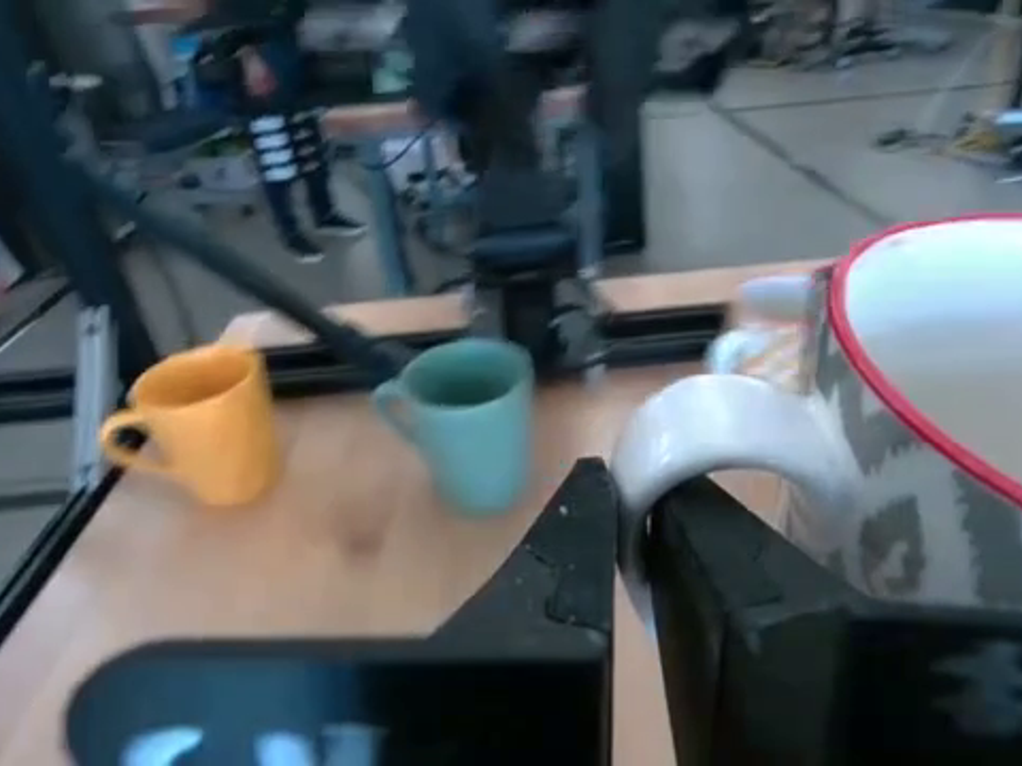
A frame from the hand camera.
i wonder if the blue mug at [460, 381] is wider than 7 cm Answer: yes
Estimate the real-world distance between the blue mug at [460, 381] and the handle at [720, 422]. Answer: roughly 16.4 in
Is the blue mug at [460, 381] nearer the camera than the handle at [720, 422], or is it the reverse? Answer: the handle
